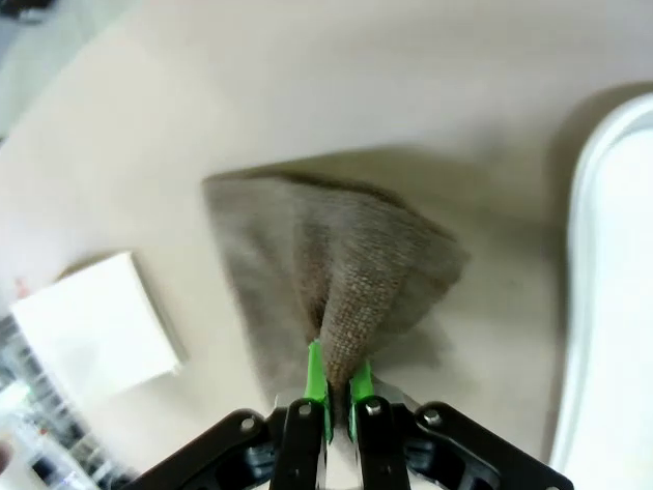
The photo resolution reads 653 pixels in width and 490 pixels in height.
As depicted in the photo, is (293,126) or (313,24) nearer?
(313,24)

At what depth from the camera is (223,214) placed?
0.693ft

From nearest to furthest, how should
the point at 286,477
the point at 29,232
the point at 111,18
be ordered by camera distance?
the point at 286,477, the point at 111,18, the point at 29,232

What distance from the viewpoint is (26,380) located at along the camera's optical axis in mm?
1328

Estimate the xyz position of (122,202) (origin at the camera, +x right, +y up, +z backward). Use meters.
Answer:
(-0.155, 0.033, -0.258)

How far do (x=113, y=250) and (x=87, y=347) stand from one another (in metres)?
0.086

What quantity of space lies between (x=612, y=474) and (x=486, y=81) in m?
0.271

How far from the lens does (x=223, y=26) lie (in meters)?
0.173

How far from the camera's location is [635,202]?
127 millimetres

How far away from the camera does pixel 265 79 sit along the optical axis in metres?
0.178

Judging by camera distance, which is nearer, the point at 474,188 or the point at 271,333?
the point at 474,188

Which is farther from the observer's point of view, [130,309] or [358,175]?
[130,309]

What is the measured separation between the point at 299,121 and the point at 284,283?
8.4 cm

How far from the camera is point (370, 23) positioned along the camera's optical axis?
14.8cm

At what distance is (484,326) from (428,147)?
0.096m

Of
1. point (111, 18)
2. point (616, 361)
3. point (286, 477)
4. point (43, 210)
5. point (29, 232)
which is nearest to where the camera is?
point (286, 477)

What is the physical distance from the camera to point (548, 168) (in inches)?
5.61

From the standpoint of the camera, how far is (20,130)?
29.4cm

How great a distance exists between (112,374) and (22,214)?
0.841 ft

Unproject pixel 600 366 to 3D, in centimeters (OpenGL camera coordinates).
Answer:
(14.7, -6.4, -15.7)

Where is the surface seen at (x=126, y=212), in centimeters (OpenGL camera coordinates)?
(-15.2, 2.5, -26.0)

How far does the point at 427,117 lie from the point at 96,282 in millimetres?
256

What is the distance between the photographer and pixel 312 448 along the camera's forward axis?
0.081 m
